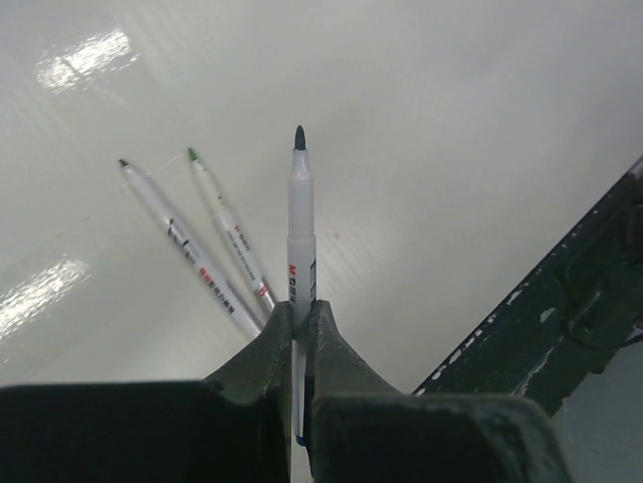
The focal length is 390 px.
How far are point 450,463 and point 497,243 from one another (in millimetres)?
292

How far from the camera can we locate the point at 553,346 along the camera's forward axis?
0.32 m

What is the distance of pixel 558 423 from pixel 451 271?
0.615 ft

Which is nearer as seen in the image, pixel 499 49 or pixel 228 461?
pixel 228 461

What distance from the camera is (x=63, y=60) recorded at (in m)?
0.18

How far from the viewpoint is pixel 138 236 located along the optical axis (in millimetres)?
199

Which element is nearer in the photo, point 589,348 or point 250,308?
point 250,308

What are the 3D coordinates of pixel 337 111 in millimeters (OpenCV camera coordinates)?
(6, -81, 238)

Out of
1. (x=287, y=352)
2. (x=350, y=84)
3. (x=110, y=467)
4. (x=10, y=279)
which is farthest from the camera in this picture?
(x=350, y=84)

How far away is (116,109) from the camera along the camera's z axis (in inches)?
7.55

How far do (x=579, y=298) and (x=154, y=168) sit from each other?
0.34 m

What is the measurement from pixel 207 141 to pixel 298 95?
6.0 centimetres

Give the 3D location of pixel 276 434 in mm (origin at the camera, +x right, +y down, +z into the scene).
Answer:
(-9, 34, 70)

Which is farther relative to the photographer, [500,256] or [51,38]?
[500,256]

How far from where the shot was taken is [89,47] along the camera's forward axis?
18.6 centimetres

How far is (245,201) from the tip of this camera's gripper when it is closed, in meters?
0.09

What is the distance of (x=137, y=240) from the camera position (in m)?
0.20

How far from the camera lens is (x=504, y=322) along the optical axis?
0.30 meters

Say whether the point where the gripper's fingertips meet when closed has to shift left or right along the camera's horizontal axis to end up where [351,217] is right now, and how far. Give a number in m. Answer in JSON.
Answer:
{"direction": "right", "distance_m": 0.024}

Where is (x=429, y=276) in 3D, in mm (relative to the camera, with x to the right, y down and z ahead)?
(72, 22, 272)

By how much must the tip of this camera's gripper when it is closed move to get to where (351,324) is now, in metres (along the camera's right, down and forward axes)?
(0.024, 0.026, 0.102)

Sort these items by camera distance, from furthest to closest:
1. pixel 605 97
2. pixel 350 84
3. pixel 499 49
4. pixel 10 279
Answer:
pixel 605 97 → pixel 499 49 → pixel 350 84 → pixel 10 279

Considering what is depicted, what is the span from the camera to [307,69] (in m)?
0.23

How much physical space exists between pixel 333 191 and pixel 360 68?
7.9cm

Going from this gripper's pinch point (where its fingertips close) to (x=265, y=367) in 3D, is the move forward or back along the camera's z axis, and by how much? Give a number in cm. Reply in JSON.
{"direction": "back", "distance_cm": 6.2}

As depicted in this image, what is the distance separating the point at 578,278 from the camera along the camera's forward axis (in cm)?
32.7

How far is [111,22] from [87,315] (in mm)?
144
